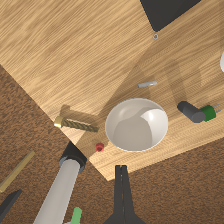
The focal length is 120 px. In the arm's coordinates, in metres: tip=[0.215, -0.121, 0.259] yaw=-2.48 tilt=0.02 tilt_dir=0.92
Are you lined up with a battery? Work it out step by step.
Battery: pixel (147, 84)
Going straight down, the gripper lands at: (118, 106)
Error right in the picture ~ 0.070 m
Error up in the picture ~ 0.052 m
Picture right, in the arm's axes = (cos(yaw), sin(yaw)) = (cos(-2.48), sin(-2.48)) = (-0.789, -0.614)
Picture up, in the arm's axes = (-sin(yaw), cos(yaw)) = (0.614, -0.789)
Move = error right * picture right + error up * picture up = 0.070 * (-0.789, -0.614) + 0.052 * (0.614, -0.789) = (-0.023, -0.084) m
Goal = tip + move = (0.215, -0.121) + (-0.023, -0.084) = (0.192, -0.205) m
Length of the move = sqrt((-0.023)**2 + (-0.084)**2) = 0.087 m
Lined up (within 0.02 m)? 0.087 >= 0.02, so no
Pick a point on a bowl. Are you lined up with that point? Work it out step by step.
Bowl: pixel (136, 124)
Going straight down, the gripper lands at: (118, 106)
Error right in the picture ~ 0.056 m
Error up in the picture ~ -0.068 m
Picture right, in the arm's axes = (cos(yaw), sin(yaw)) = (cos(-2.48), sin(-2.48)) = (-0.789, -0.614)
Picture up, in the arm's axes = (-sin(yaw), cos(yaw)) = (0.614, -0.789)
Move = error right * picture right + error up * picture up = 0.056 * (-0.789, -0.614) + (-0.068) * (0.614, -0.789) = (-0.086, 0.019) m
Goal = tip + move = (0.215, -0.121) + (-0.086, 0.019) = (0.129, -0.102) m
Length of the move = sqrt((-0.086)**2 + 0.019**2) = 0.088 m
Lined up (within 0.02 m)? 0.088 >= 0.02, so no
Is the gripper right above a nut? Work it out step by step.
Nut: pixel (99, 149)
Going straight down, the gripper lands at: (118, 106)
Error right in the picture ~ -0.056 m
Error up in the picture ~ -0.161 m
Picture right, in the arm's axes = (cos(yaw), sin(yaw)) = (cos(-2.48), sin(-2.48)) = (-0.789, -0.614)
Picture up, in the arm's axes = (-sin(yaw), cos(yaw)) = (0.614, -0.789)
Move = error right * picture right + error up * picture up = -0.056 * (-0.789, -0.614) + (-0.161) * (0.614, -0.789) = (-0.055, 0.161) m
Goal = tip + move = (0.215, -0.121) + (-0.055, 0.161) = (0.160, 0.040) m
Length of the move = sqrt((-0.055)**2 + 0.161**2) = 0.170 m
Lined up (within 0.02 m)? 0.170 >= 0.02, so no
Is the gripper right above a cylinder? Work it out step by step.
Cylinder: pixel (191, 112)
Going straight down, the gripper lands at: (118, 106)
Error right in the picture ~ 0.162 m
Error up in the picture ~ 0.002 m
Picture right, in the arm's axes = (cos(yaw), sin(yaw)) = (cos(-2.48), sin(-2.48)) = (-0.789, -0.614)
Picture up, in the arm's axes = (-sin(yaw), cos(yaw)) = (0.614, -0.789)
Move = error right * picture right + error up * picture up = 0.162 * (-0.789, -0.614) + 0.002 * (0.614, -0.789) = (-0.127, -0.101) m
Goal = tip + move = (0.215, -0.121) + (-0.127, -0.101) = (0.088, -0.222) m
Length of the move = sqrt((-0.127)**2 + (-0.101)**2) = 0.162 m
Lined up (within 0.02 m)? 0.162 >= 0.02, so no
